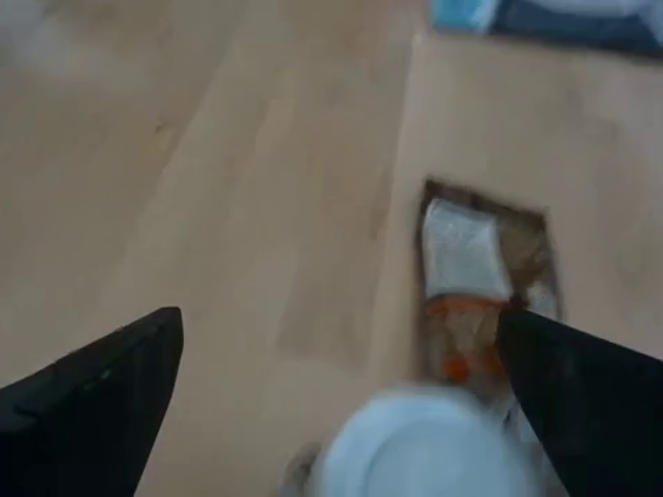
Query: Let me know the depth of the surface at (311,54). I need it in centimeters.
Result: 32.4
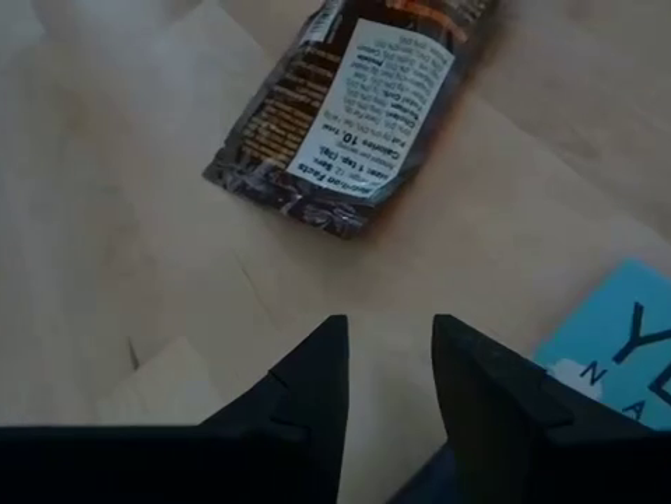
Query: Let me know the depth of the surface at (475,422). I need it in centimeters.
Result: 7.6
